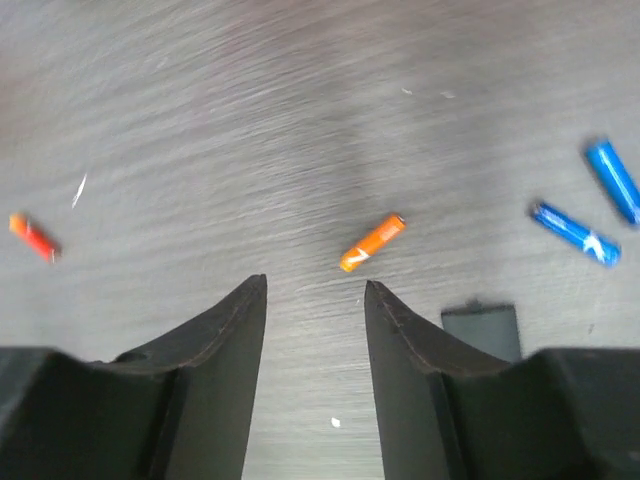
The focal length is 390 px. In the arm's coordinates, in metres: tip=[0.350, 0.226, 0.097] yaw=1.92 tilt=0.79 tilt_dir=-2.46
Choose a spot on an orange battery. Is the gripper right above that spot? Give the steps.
Orange battery: pixel (394, 224)
Spot straight below the gripper: (358, 253)
Gap right in the image ≈ 0.019 m
Gap up in the image ≈ 0.017 m
Image right, in the arm's axes = (cos(yaw), sin(yaw)) = (cos(1.92), sin(1.92)) = (-0.342, 0.940)
Image up, in the arm's axes = (-sin(yaw), cos(yaw)) = (-0.940, -0.342)
Move = gap right × image right + gap up × image up = 0.019 × (-0.342, 0.940) + 0.017 × (-0.940, -0.342) = (-0.022, 0.012) m
New position = tip + move = (0.350, 0.226) + (-0.022, 0.012) = (0.328, 0.238) m
Length of the move = √((-0.022)² + 0.012²) = 0.025 m
Lined up (within 0.02 m)? 0.025 ≥ 0.02, so no
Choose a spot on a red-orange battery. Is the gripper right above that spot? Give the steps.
Red-orange battery: pixel (21, 225)
Spot straight below the gripper: (358, 253)
Gap right in the image ≈ -0.254 m
Gap up in the image ≈ 0.007 m
Image right, in the arm's axes = (cos(yaw), sin(yaw)) = (cos(1.92), sin(1.92)) = (-0.342, 0.940)
Image up, in the arm's axes = (-sin(yaw), cos(yaw)) = (-0.940, -0.342)
Move = gap right × image right + gap up × image up = -0.254 × (-0.342, 0.940) + 0.007 × (-0.940, -0.342) = (0.080, -0.241) m
New position = tip + move = (0.350, 0.226) + (0.080, -0.241) = (0.430, -0.015) m
Length of the move = √(0.080² + (-0.241)²) = 0.254 m
Lined up (within 0.02 m)? 0.254 ≥ 0.02, so no
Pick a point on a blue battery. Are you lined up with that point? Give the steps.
Blue battery: pixel (596, 245)
Spot straight below the gripper: (358, 253)
Gap right in the image ≈ 0.115 m
Gap up in the image ≈ 0.010 m
Image right, in the arm's axes = (cos(yaw), sin(yaw)) = (cos(1.92), sin(1.92)) = (-0.342, 0.940)
Image up, in the arm's axes = (-sin(yaw), cos(yaw)) = (-0.940, -0.342)
Move = gap right × image right + gap up × image up = 0.115 × (-0.342, 0.940) + 0.010 × (-0.940, -0.342) = (-0.049, 0.105) m
New position = tip + move = (0.350, 0.226) + (-0.049, 0.105) = (0.301, 0.331) m
Length of the move = √((-0.049)² + 0.105²) = 0.116 m
Lined up (within 0.02 m)? 0.116 ≥ 0.02, so no
